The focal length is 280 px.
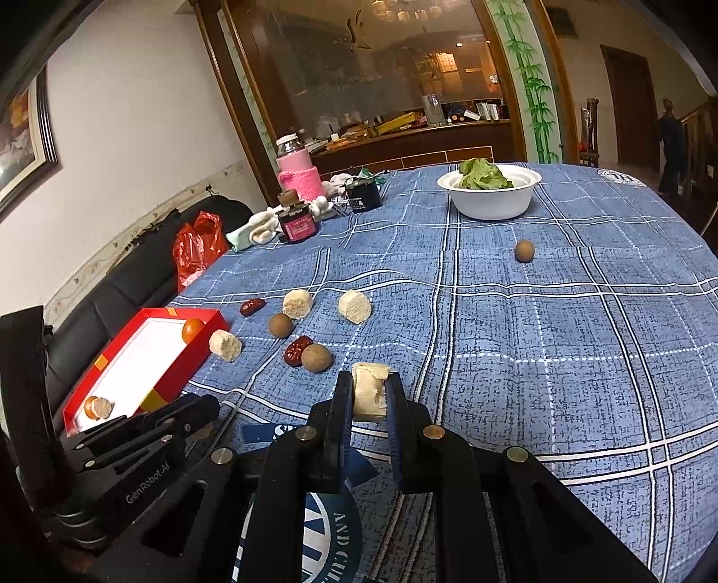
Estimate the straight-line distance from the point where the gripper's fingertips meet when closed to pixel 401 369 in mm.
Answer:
64

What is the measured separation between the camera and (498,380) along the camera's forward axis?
15.6 cm

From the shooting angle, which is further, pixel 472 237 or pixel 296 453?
pixel 472 237

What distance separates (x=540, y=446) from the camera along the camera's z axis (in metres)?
0.114

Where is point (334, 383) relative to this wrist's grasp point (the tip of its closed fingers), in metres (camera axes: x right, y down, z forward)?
(-0.025, 0.019, 0.070)

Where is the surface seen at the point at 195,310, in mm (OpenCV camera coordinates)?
(-224, 2, 313)

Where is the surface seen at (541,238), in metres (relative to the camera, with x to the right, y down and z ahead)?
(0.203, -0.082, 0.267)

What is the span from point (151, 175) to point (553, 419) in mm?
1817

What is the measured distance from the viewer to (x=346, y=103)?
3.854ft

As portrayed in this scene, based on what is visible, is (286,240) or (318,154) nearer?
(286,240)

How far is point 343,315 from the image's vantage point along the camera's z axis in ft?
0.846

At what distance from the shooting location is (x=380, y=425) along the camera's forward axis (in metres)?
0.161

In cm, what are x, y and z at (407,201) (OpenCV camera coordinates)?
(7.0, -18.4, 44.5)

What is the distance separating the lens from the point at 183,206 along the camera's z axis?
4.254 ft

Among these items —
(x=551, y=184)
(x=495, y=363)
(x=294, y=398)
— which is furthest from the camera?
(x=551, y=184)

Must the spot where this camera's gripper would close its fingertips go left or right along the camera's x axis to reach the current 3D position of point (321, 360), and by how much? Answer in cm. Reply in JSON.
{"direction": "left", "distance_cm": 3.5}

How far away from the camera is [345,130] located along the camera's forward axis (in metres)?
1.237

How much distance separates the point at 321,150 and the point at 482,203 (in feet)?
3.931

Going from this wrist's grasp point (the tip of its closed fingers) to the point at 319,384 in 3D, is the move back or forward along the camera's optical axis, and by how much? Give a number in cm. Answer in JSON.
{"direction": "forward", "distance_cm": 7.1}

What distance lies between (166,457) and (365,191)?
0.473m

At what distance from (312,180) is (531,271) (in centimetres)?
46.4

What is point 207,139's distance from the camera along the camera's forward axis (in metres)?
1.338

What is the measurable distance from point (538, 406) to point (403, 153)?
119.9 cm

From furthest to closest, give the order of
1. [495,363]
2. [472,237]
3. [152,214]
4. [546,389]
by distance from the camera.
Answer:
[152,214] > [472,237] > [495,363] > [546,389]

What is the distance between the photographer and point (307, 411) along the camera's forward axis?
18.3cm

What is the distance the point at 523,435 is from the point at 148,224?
1706 mm

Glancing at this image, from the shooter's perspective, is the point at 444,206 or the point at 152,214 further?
the point at 152,214
